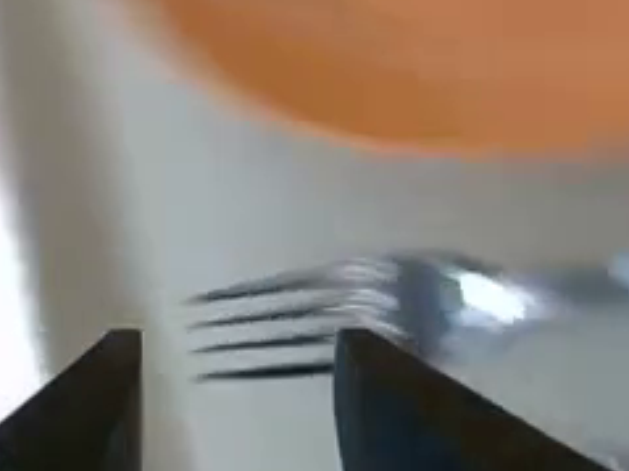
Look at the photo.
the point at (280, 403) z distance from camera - 22.2 cm
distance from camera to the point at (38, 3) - 27.7 cm
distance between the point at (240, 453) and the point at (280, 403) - 1.9 cm
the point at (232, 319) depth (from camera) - 23.1 cm
